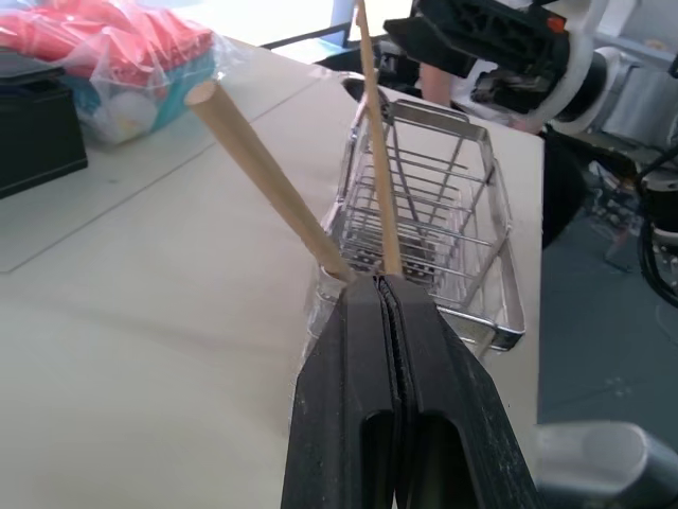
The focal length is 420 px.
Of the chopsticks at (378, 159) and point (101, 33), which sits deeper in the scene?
point (101, 33)
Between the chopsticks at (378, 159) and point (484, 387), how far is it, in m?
0.145 m
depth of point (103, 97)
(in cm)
39.5 cm
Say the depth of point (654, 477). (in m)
0.373 m
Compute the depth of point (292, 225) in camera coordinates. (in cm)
13.4 cm
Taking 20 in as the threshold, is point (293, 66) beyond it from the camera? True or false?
true
